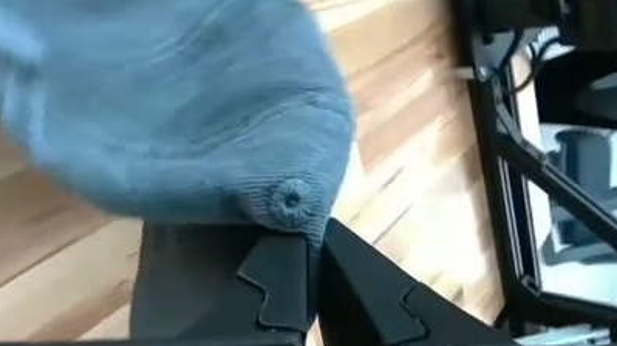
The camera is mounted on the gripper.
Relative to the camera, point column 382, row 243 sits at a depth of 46 cm.
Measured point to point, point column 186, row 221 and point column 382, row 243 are 36 cm apart.
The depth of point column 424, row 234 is 52 cm.
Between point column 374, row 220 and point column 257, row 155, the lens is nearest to point column 257, row 155.
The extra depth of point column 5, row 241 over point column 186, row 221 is 11 cm.
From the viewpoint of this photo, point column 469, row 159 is 59 cm away.
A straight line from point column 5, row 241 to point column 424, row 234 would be 39 cm long.
